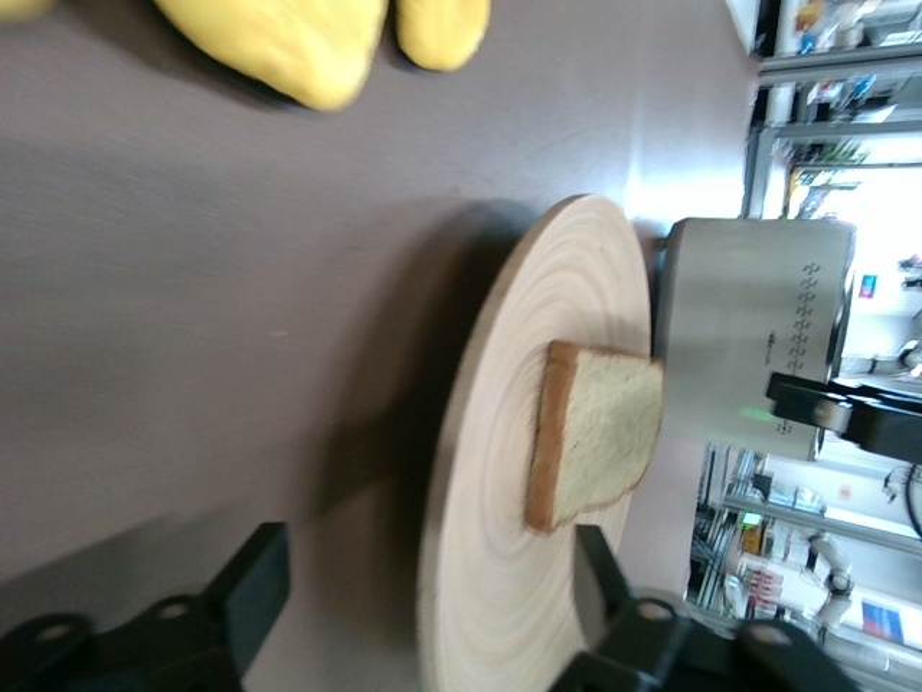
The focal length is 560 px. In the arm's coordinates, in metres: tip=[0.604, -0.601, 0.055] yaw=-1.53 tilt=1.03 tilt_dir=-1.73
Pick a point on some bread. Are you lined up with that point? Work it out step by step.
Bread: pixel (600, 417)
Going straight down, the gripper lands at: (298, 512)
Gap right in the image ≈ 0.172 m
Gap up in the image ≈ -0.014 m, ignoring height (the point only appears above the landing spot because of the viewpoint)
Image right, in the arm's axes = (cos(yaw), sin(yaw)) = (cos(-1.53), sin(-1.53)) = (0.041, -0.999)
Image up, in the arm's axes = (-sin(yaw), cos(yaw)) = (0.999, 0.041)
Move = gap right * image right + gap up * image up = 0.172 * (0.041, -0.999) + (-0.014) * (0.999, 0.041) = (-0.007, -0.172) m
Goal = tip + move = (0.604, -0.601) + (-0.007, -0.172) = (0.597, -0.773) m
Length of the move = sqrt((-0.007)^2 + (-0.172)^2) = 0.172 m
Lined up (within 0.02 m)? 0.172 >= 0.02, so no
